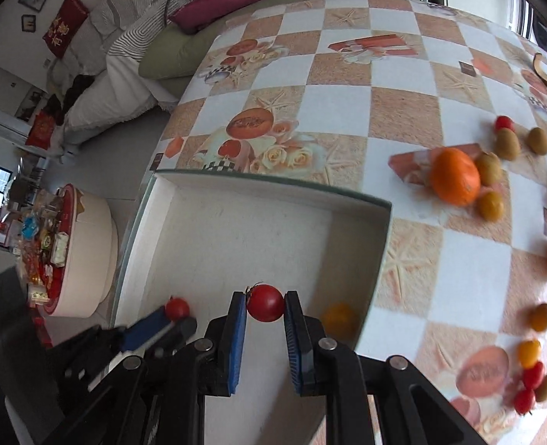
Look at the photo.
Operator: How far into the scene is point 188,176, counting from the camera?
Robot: 194 mm
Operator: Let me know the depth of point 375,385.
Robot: 61 mm
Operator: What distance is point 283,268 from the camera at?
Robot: 166 mm
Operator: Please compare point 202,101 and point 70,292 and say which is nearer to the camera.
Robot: point 202,101
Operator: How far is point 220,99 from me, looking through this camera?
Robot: 254 mm
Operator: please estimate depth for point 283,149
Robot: 198 mm
